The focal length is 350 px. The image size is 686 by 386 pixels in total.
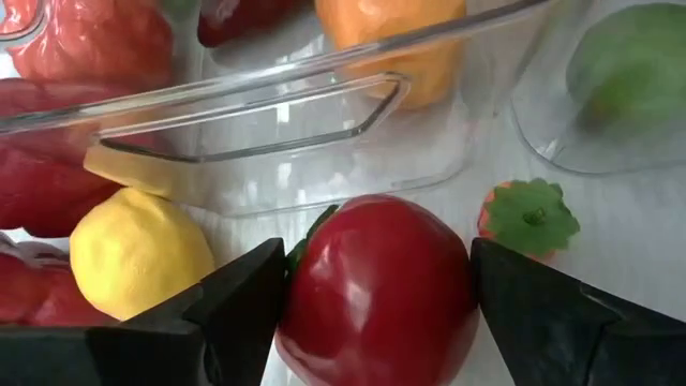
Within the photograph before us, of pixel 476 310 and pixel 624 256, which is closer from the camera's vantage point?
pixel 476 310

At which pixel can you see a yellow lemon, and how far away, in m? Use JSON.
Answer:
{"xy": [140, 257], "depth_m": 0.126}

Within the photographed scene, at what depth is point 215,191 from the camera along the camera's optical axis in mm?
177

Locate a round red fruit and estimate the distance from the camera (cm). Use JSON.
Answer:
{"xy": [374, 290], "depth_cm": 7.8}

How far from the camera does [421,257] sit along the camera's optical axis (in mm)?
81

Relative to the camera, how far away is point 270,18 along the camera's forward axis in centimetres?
20.2

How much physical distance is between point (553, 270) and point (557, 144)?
0.09 metres

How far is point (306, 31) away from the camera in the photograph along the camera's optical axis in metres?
0.20

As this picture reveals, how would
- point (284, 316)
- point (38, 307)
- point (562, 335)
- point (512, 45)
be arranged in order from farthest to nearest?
point (512, 45) → point (38, 307) → point (284, 316) → point (562, 335)

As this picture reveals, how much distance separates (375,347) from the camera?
76 millimetres

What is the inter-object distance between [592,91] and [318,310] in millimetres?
151

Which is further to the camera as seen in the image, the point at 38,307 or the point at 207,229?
the point at 207,229

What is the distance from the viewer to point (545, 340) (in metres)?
0.07

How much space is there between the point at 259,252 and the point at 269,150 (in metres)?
0.09

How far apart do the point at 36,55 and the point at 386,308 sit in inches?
7.29

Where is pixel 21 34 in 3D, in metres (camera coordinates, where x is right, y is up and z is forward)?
(-0.144, 0.072, 0.154)

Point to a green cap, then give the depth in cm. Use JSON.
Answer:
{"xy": [526, 219], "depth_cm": 11.7}

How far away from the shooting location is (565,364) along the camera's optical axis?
2.57 inches

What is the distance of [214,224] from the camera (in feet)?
0.56

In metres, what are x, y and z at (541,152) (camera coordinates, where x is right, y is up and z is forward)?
(0.086, 0.019, 0.151)
